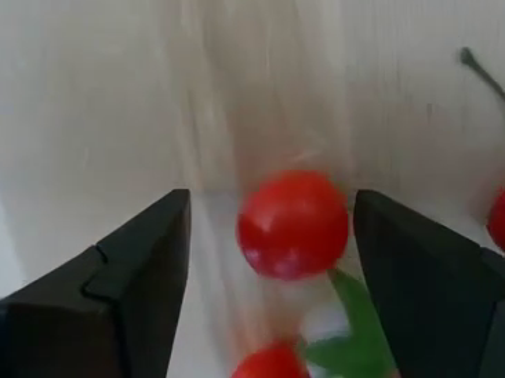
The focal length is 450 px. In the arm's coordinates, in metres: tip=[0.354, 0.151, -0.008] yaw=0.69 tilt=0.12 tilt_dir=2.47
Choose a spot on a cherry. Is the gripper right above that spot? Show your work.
Cherry: pixel (294, 225)
Spot straight below the gripper: (282, 213)
Offset right in the picture: about 0.003 m
Offset up in the picture: about 0.002 m
Picture right, in the arm's axes = (cos(yaw), sin(yaw)) = (cos(0.69), sin(0.69)) = (0.771, 0.637)
Picture up, in the arm's axes = (-sin(yaw), cos(yaw)) = (-0.637, 0.771)
Move = offset right * picture right + offset up * picture up = 0.003 * (0.771, 0.637) + 0.002 * (-0.637, 0.771) = (0.001, 0.003) m
Target = tip + move = (0.354, 0.151) + (0.001, 0.003) = (0.355, 0.154) m
Distance to move = sqrt(0.001^2 + 0.003^2) = 0.003 m
Lined up (within 0.02 m)? 0.003 < 0.02, so yes
